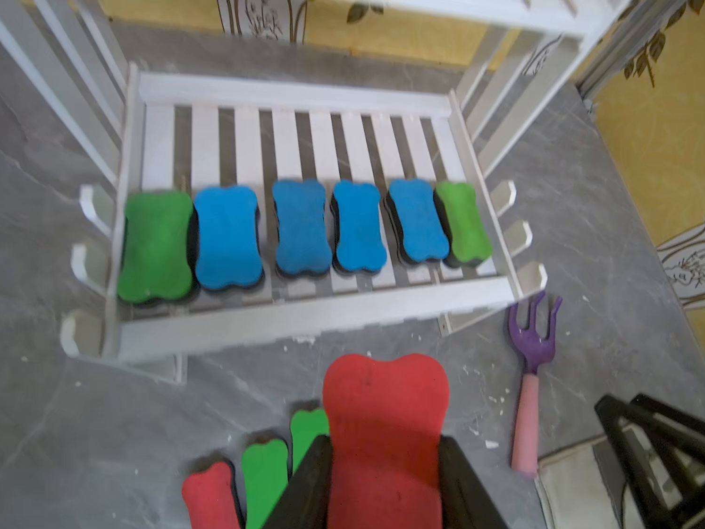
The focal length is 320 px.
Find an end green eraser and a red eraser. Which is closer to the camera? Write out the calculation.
End green eraser: pixel (462, 220), depth ≈ 26.1 cm
Red eraser: pixel (384, 392), depth ≈ 9.3 cm
Depths: 9.3 < 26.1
Closer to the camera: red eraser
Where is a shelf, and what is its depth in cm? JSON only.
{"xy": [315, 313], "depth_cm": 21.5}
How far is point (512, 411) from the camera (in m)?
0.377
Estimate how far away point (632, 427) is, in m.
0.212
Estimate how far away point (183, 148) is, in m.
0.251
